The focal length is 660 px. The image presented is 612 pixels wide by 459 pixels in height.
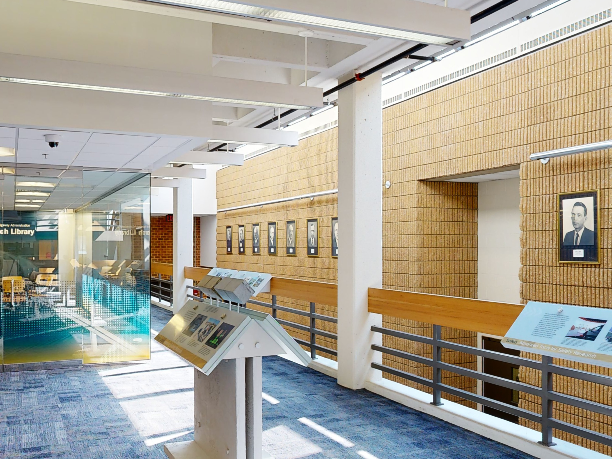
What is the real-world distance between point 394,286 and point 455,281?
100 cm

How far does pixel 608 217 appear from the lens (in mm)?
6886

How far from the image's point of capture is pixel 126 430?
5.35 metres

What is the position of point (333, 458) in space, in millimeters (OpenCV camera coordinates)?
(181, 1659, 4640)

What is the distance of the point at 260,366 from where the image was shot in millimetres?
4157

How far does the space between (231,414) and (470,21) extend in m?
3.33

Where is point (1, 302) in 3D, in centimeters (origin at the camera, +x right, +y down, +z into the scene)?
(-384, 94, 805)

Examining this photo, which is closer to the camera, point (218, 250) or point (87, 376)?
point (87, 376)

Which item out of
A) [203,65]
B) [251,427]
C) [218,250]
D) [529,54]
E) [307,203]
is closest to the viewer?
[251,427]

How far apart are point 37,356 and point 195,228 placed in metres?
10.4

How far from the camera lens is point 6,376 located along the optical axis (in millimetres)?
7606

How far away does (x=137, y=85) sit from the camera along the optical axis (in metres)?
5.38

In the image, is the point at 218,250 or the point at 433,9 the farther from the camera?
the point at 218,250

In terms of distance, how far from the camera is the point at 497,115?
8.27 metres

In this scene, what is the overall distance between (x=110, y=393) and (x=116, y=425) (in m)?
1.31

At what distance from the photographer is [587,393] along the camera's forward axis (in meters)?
7.40

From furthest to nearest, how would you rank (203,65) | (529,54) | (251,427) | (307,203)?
(307,203) → (529,54) → (203,65) → (251,427)

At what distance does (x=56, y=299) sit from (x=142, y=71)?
13.6 ft

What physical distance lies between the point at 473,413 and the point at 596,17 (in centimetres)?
408

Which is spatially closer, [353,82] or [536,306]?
[536,306]

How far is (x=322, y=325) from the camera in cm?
991

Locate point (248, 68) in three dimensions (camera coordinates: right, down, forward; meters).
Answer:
(-0.71, -1.85, 7.99)

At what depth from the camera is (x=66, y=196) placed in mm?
8503
